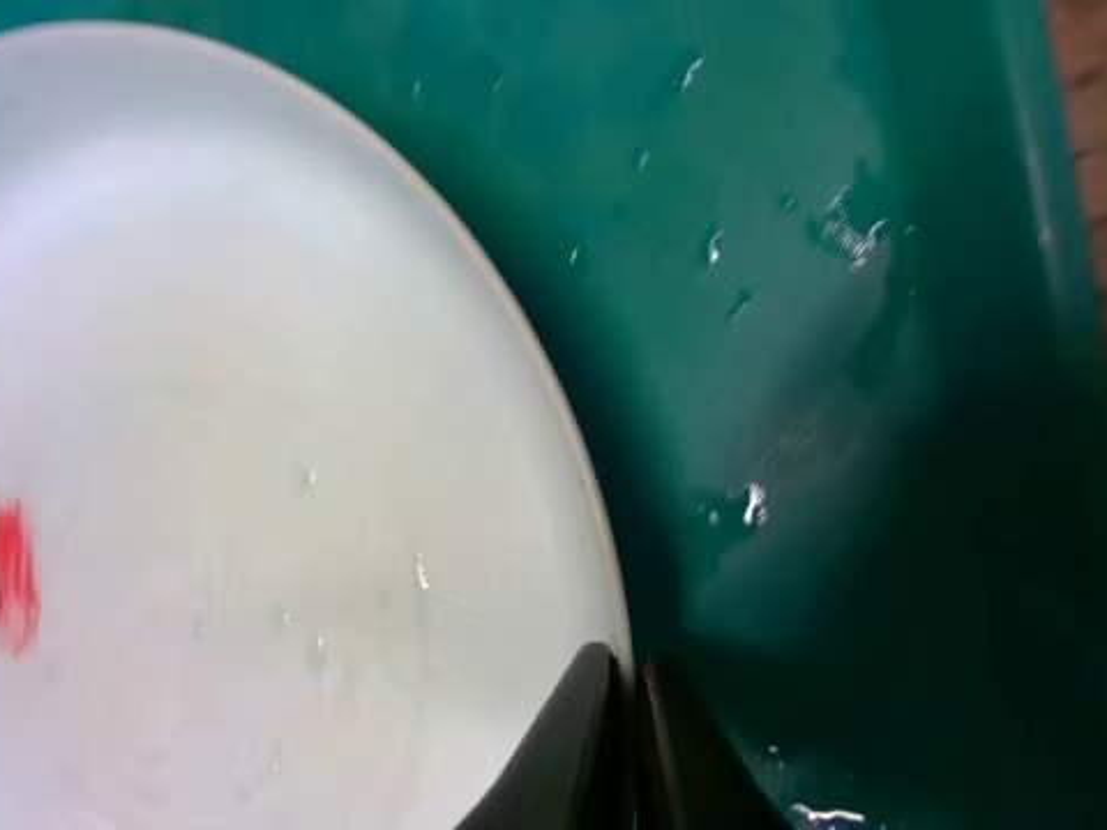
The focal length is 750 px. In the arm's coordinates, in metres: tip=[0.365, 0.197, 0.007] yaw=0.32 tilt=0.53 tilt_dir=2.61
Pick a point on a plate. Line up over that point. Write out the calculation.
Plate: pixel (259, 584)
Spot straight below the gripper: (659, 650)
Error right in the image ≈ -0.069 m
Error up in the image ≈ 0.004 m
Image right, in the arm's axes = (cos(yaw), sin(yaw)) = (cos(0.32), sin(0.32)) = (0.949, 0.315)
Image up, in the arm's axes = (-sin(yaw), cos(yaw)) = (-0.315, 0.949)
Move = error right × image right + error up × image up = -0.069 × (0.949, 0.315) + 0.004 × (-0.315, 0.949) = (-0.067, -0.018) m
Target = tip + move = (0.365, 0.197) + (-0.067, -0.018) = (0.298, 0.179) m
Length of the move = √((-0.067)² + (-0.018)²) = 0.069 m
Lined up to begin with (within 0.02 m)? 0.069 ≥ 0.02, so no
